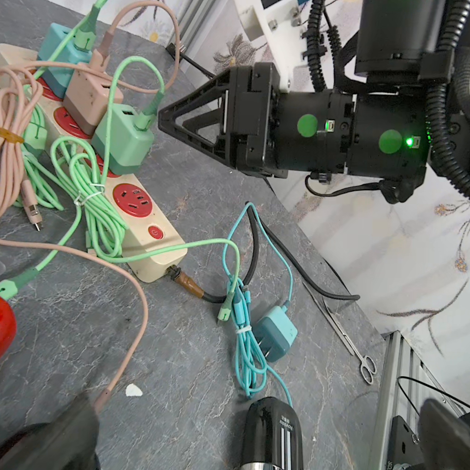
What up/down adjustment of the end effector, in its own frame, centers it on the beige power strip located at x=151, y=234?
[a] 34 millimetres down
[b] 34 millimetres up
a
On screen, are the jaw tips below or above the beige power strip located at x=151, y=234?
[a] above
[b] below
b
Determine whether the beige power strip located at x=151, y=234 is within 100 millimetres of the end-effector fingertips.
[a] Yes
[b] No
b
